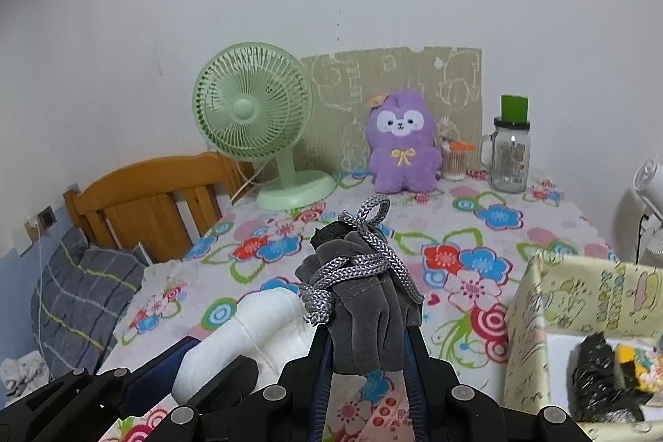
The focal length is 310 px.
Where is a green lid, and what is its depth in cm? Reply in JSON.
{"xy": [515, 109], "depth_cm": 45.8}
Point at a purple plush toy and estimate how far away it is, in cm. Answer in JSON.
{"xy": [403, 151], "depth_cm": 54.3}
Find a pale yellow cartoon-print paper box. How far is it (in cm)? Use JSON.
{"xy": [617, 296], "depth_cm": 20.6}
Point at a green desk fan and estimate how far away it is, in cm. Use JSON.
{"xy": [255, 116], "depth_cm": 43.1}
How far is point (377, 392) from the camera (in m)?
0.250
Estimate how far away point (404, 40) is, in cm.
52.3
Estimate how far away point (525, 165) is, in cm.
50.5
